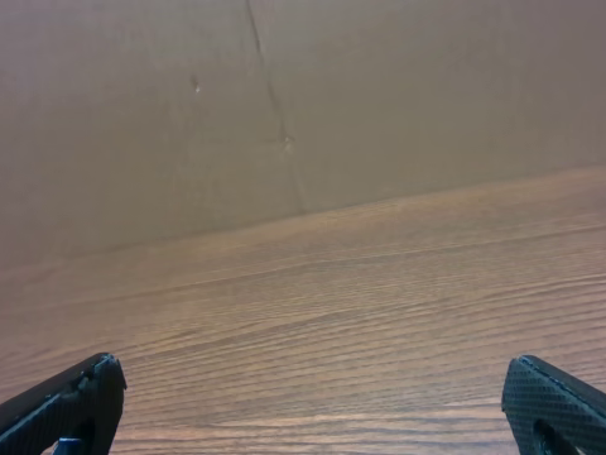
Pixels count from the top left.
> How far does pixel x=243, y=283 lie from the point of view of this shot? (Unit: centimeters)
Close to 50.7 centimeters.
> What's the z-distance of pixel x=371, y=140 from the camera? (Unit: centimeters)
58.2 centimeters.
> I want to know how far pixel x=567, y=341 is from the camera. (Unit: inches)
It's 12.2 inches away.
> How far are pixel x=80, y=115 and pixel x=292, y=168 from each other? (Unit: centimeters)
Estimated: 32.3 centimeters.
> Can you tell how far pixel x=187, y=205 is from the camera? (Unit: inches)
Maybe 26.0 inches.
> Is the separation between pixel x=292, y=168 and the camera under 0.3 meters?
Nope.
